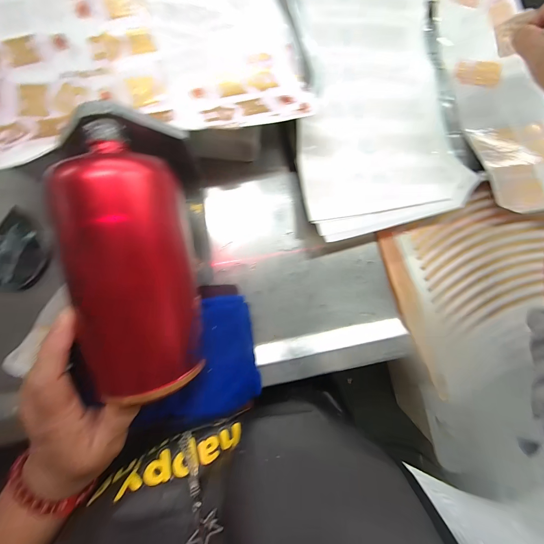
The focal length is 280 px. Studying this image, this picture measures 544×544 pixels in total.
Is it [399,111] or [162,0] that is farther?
[399,111]

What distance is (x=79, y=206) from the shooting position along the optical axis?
0.174 m

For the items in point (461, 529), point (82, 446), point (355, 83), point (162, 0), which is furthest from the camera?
point (355, 83)

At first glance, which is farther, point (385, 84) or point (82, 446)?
point (385, 84)

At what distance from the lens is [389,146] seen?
33.1 cm

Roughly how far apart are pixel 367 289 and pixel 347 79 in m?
0.262

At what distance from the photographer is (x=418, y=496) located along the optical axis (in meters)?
0.186

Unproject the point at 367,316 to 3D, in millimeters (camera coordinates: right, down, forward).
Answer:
(111, 49, 329)

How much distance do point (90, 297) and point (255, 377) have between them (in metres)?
0.149

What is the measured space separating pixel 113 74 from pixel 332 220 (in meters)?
0.261

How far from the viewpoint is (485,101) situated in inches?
13.86

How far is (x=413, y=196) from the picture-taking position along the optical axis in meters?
0.309

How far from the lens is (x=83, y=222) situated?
17.8 centimetres

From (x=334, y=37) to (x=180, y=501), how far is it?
0.479 metres

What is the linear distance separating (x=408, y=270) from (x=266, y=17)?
12.69 inches

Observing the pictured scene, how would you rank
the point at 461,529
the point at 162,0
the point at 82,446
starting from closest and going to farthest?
the point at 461,529, the point at 82,446, the point at 162,0

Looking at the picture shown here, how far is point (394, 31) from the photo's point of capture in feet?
1.099

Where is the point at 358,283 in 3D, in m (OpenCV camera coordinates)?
(0.102, 0.012, 0.332)

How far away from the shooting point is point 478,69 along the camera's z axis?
13.46 inches

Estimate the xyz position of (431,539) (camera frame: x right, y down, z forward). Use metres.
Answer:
(0.086, 0.141, 0.162)

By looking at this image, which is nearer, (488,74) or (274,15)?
(274,15)

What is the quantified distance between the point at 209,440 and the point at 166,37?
1.244ft

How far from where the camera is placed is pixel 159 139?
21.6 cm
